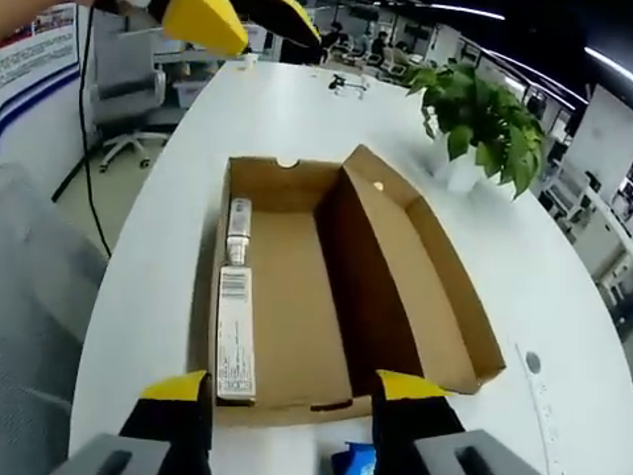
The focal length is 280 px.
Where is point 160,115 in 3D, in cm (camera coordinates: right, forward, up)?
(-132.4, 197.1, 109.2)

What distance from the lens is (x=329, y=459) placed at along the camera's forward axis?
7.44 inches

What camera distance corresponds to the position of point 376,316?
25.3 centimetres

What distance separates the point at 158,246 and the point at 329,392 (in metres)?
0.269

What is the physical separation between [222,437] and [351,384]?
5.26 inches

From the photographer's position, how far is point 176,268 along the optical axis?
0.979ft

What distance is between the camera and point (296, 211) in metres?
0.409

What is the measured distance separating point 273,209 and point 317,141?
0.289m

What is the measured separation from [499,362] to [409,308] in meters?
0.157

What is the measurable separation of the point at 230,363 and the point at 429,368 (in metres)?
0.153

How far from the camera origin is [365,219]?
0.981 feet

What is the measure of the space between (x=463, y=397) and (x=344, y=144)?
22.38 inches

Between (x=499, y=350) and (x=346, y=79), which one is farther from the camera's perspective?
(x=346, y=79)

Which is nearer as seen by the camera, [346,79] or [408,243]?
[408,243]

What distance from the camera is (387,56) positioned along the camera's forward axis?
15.423ft

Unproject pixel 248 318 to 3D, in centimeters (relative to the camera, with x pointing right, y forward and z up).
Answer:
(-5.3, 20.9, -6.4)

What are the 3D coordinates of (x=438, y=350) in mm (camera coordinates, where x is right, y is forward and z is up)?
(113, 221, -100)

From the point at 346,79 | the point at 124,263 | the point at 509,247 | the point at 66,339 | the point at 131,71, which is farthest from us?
the point at 131,71

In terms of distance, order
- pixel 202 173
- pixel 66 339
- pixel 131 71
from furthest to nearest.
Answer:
pixel 131 71, pixel 202 173, pixel 66 339

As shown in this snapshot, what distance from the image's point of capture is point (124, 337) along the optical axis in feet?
0.728

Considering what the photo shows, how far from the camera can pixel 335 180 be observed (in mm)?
379

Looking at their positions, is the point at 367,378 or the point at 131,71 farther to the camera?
the point at 131,71

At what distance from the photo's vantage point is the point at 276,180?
364mm
